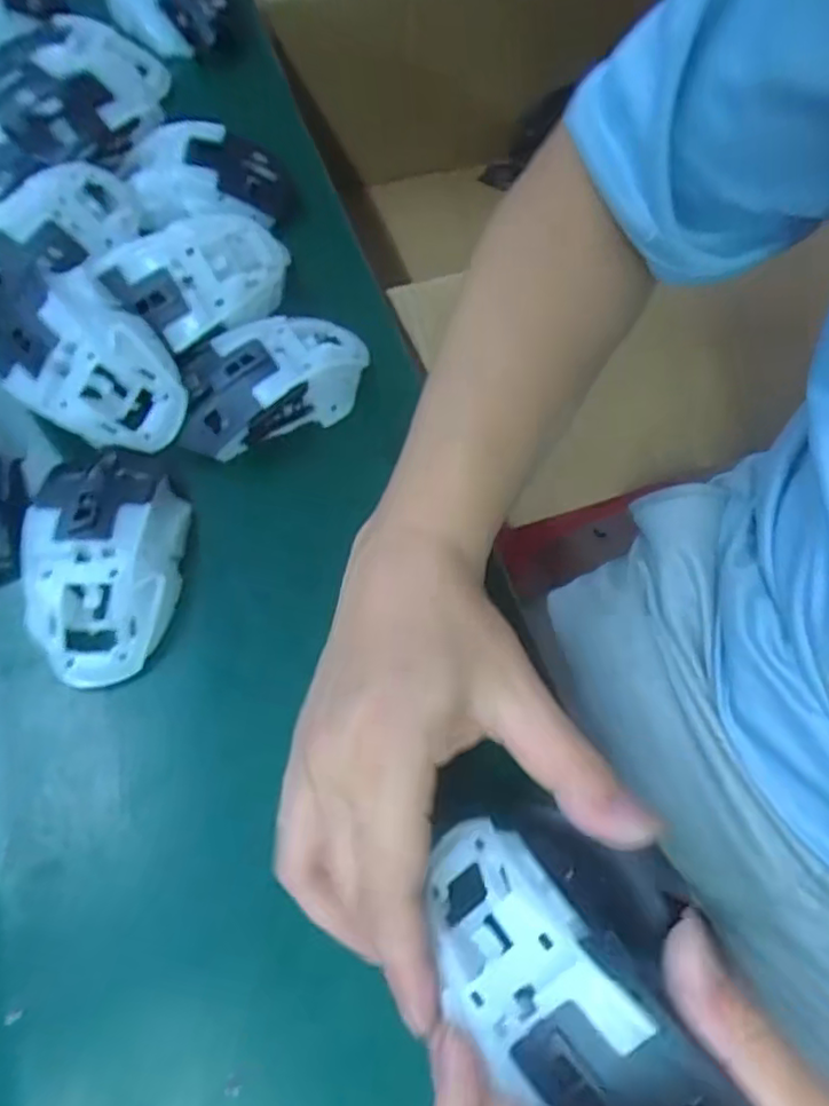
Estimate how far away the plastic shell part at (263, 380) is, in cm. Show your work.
Edge pixels: (184, 424), (369, 360)
Actual span: about 10.9 cm
Apparent span = sqrt((369 - 184)^2 + (424 - 360)^2) = 196 px
Focal length: about 710 px
Distance = focal length * actual span / apparent span = 710 * 10.9 / 196 = 39.5 cm
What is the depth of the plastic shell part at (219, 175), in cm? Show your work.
Edge pixels: (122, 174), (287, 175)
Actual span: about 10.5 cm
Apparent span = sqrt((287 - 122)^2 + (175 - 174)^2) = 165 px
Distance = focal length * actual span / apparent span = 710 * 10.5 / 165 = 45.2 cm
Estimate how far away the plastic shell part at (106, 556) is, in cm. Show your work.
Edge pixels: (104, 454), (104, 688)
Actual span: about 11.3 cm
Apparent span = 688 - 454 = 234 px
Distance = focal length * actual span / apparent span = 710 * 11.3 / 234 = 34.3 cm
